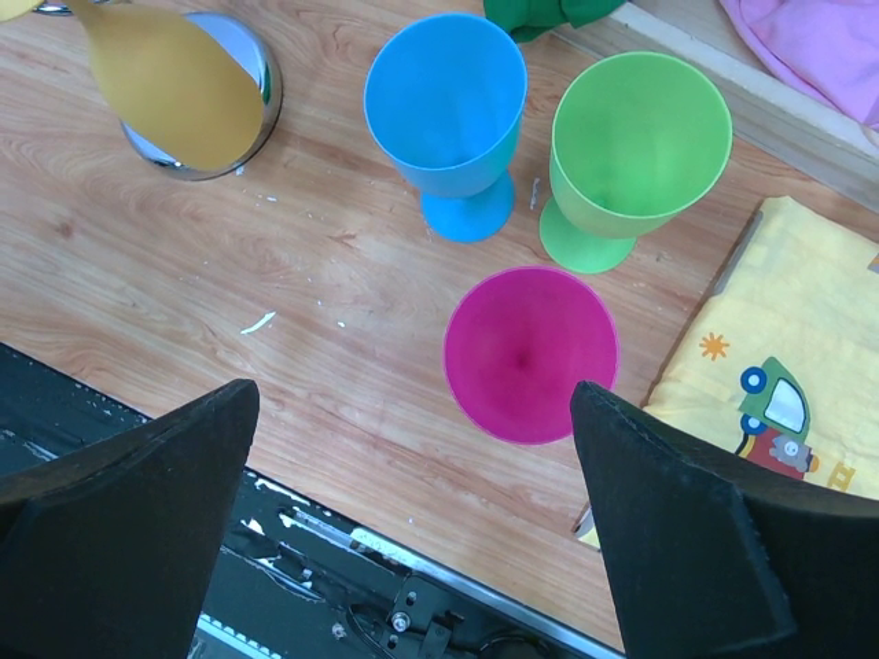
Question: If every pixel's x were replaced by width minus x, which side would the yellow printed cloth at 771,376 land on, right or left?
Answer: left

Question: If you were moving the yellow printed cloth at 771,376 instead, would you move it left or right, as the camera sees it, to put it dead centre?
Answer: left

